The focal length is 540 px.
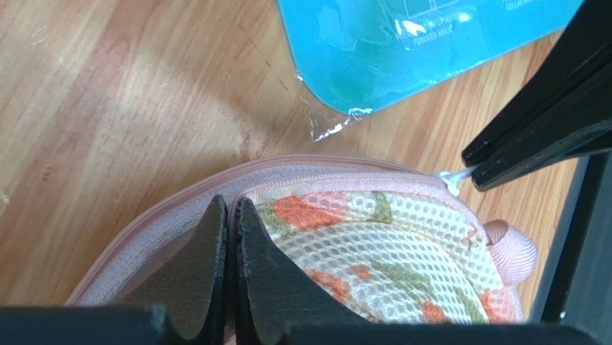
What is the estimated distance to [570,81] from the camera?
0.510 feet

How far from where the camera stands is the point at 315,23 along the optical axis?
0.218 metres

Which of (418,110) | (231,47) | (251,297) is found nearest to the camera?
(251,297)

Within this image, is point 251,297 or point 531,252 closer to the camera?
point 251,297

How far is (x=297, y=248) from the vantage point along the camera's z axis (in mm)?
154

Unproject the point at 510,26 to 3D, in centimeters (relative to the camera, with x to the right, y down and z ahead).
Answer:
(10.6, -7.7, 29.2)

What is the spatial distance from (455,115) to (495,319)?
0.348ft

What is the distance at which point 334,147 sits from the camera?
0.228 metres

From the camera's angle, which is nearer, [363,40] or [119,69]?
[119,69]

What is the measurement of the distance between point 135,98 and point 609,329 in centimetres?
33.1

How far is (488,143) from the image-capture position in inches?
7.04

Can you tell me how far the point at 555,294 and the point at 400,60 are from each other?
7.21 inches

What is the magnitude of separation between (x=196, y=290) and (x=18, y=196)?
3.96 inches

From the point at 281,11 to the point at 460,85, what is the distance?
109mm

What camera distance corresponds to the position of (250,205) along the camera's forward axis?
0.456 ft

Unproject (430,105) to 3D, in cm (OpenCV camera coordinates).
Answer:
(5.8, -3.2, 26.1)

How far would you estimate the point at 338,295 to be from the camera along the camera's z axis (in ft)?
0.500

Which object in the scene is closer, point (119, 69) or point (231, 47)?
point (119, 69)

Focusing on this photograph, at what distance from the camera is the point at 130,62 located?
0.568ft

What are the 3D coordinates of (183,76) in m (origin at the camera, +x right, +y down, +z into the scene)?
(-0.044, -0.034, 0.185)

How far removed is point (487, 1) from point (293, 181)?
0.179 m

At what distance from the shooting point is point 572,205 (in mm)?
350

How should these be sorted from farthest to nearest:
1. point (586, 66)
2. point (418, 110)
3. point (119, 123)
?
1. point (418, 110)
2. point (119, 123)
3. point (586, 66)
